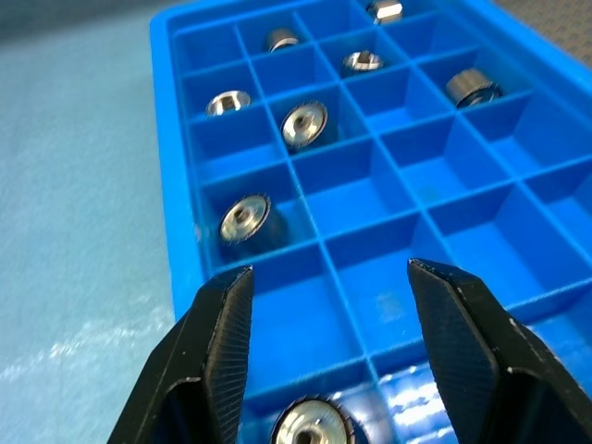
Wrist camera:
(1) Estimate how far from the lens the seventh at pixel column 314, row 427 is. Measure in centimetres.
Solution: 13.8
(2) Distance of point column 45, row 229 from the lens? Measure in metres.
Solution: 0.274
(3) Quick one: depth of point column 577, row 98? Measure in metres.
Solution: 0.188
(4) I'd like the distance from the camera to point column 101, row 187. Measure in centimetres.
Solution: 29.2
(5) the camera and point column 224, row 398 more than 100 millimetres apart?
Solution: no
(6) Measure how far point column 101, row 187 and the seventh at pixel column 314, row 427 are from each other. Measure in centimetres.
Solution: 24.9
